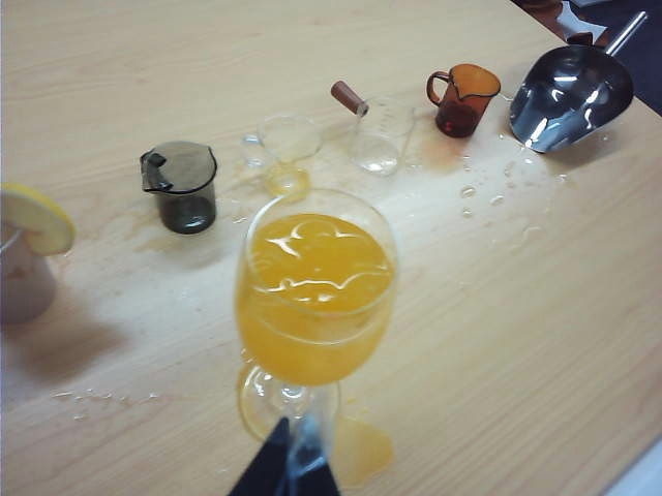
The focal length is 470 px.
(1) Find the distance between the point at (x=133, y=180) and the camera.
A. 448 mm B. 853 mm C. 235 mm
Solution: A
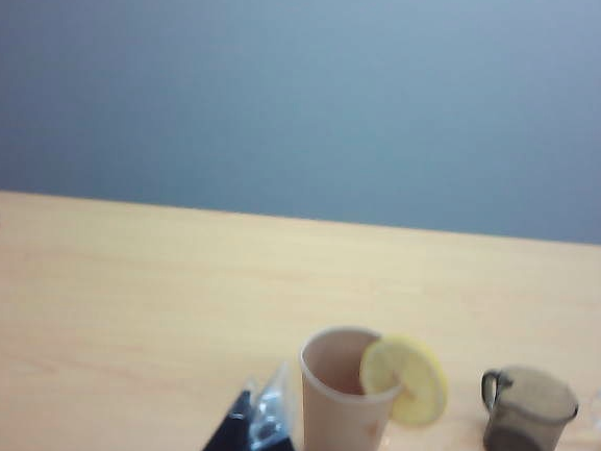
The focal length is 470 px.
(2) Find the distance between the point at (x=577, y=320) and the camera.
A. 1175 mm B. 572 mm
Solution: B
